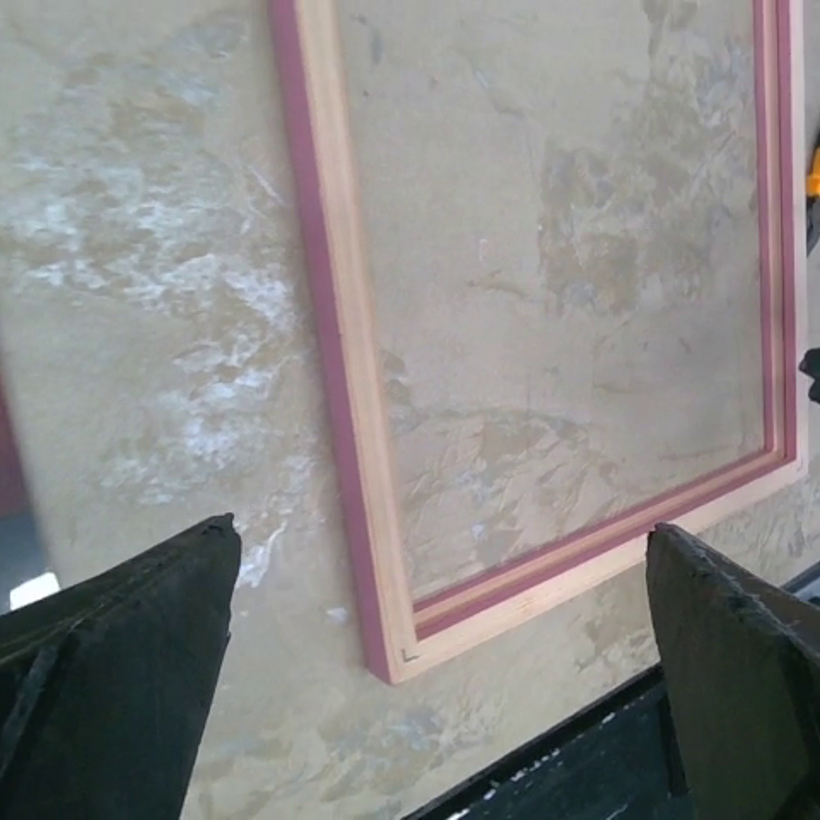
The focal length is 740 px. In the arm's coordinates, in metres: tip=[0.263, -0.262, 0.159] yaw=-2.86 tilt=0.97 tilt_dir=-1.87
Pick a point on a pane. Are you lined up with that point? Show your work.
Pane: pixel (569, 291)
Where the gripper would land, going straight down: (204, 457)
Offset right in the image ≈ 0.180 m
Offset up in the image ≈ 0.070 m
Image right, in the arm's axes = (cos(yaw), sin(yaw)) = (cos(-2.86), sin(-2.86)) = (-0.961, -0.278)
Image up, in the arm's axes = (-sin(yaw), cos(yaw)) = (0.278, -0.961)
Move = offset right * image right + offset up * image up = 0.180 * (-0.961, -0.278) + 0.070 * (0.278, -0.961) = (-0.154, -0.117) m
Target = tip + move = (0.263, -0.262) + (-0.154, -0.117) = (0.109, -0.379) m
Length of the move = sqrt((-0.154)^2 + (-0.117)^2) = 0.193 m
Lined up (within 0.02 m)? 0.193 >= 0.02, so no
